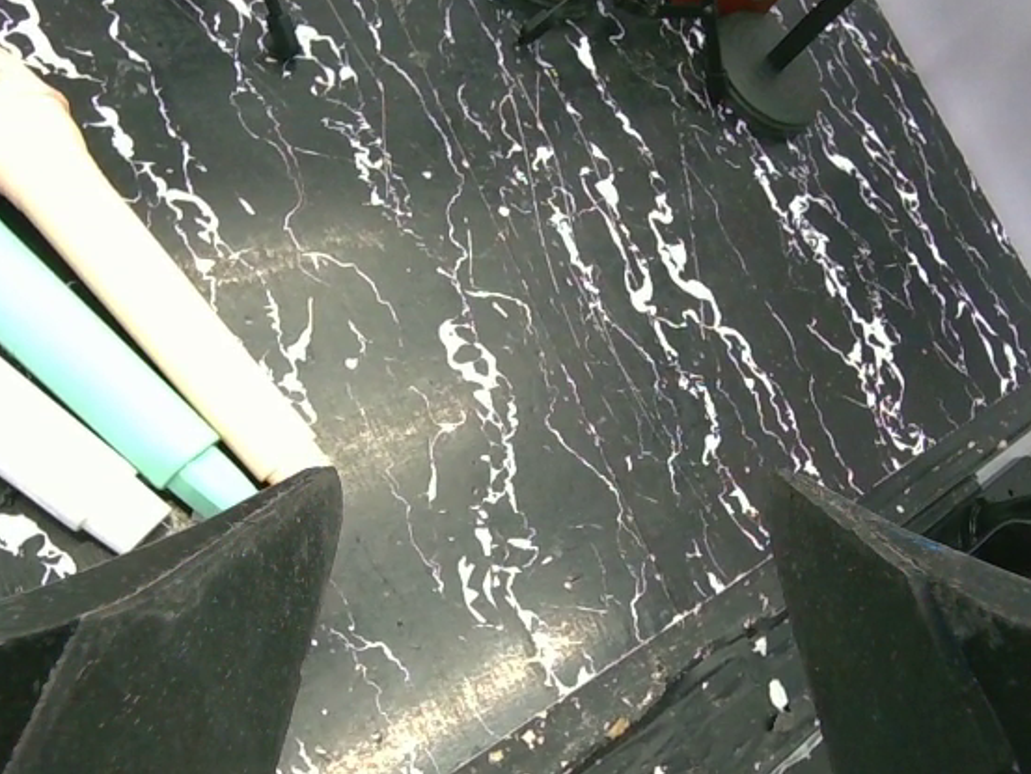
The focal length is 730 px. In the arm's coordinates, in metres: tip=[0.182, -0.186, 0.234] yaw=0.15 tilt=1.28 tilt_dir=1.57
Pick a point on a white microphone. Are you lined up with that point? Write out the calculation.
White microphone: at (36, 161)
Going straight down, the gripper lands at: (336, 594)
Offset right in the picture: about -0.147 m
Offset up in the picture: about 0.158 m
Picture right, in the arm's axes = (cos(yaw), sin(yaw)) = (cos(0.15), sin(0.15)) = (0.989, 0.149)
Picture up, in the arm's axes = (-sin(yaw), cos(yaw)) = (-0.149, 0.989)
Move = offset right * picture right + offset up * picture up = -0.147 * (0.989, 0.149) + 0.158 * (-0.149, 0.989) = (-0.169, 0.134) m
Goal = tip + move = (0.182, -0.186) + (-0.169, 0.134) = (0.013, -0.052) m
Length of the move = sqrt((-0.169)^2 + 0.134^2) = 0.216 m
Lined up (within 0.02 m)? 0.216 >= 0.02, so no
